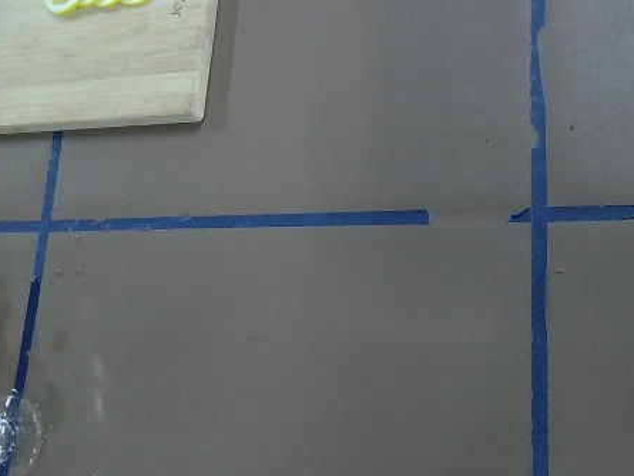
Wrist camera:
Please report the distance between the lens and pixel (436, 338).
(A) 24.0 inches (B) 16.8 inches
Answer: B
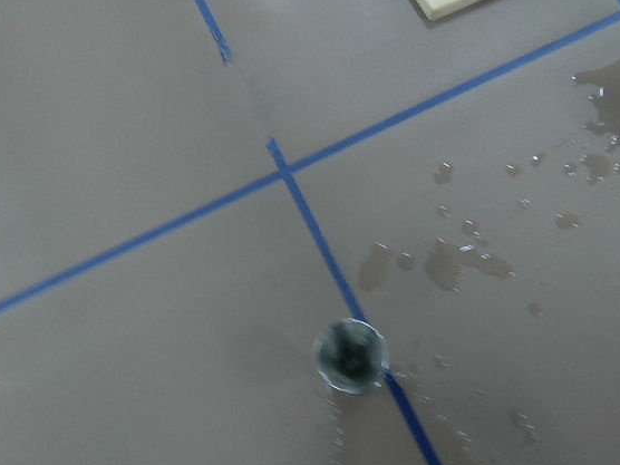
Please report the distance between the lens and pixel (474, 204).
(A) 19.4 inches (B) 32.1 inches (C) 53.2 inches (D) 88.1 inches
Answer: A
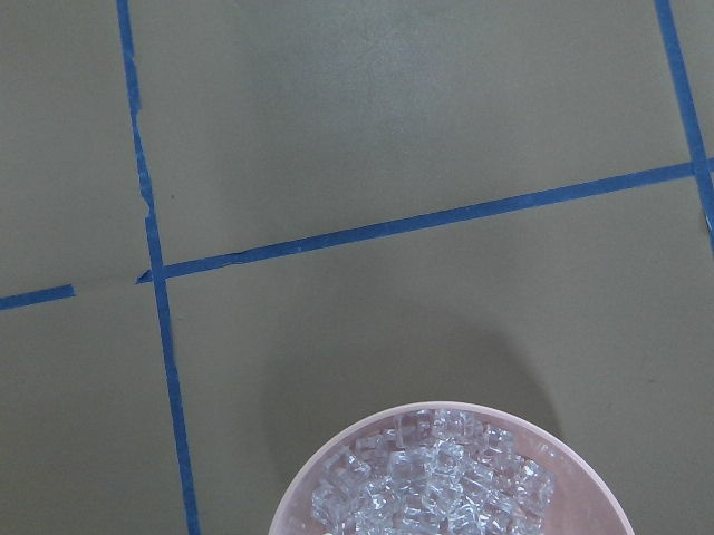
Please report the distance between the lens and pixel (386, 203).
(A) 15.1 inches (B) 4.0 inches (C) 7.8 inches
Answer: A
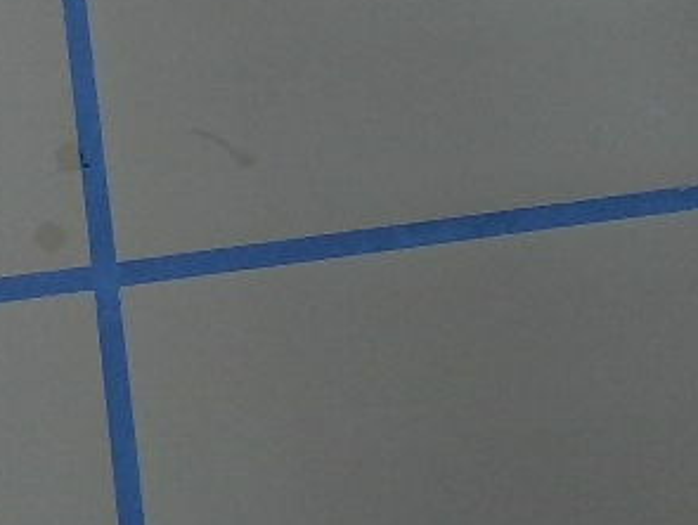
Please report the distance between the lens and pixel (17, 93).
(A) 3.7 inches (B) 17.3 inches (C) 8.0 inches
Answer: B
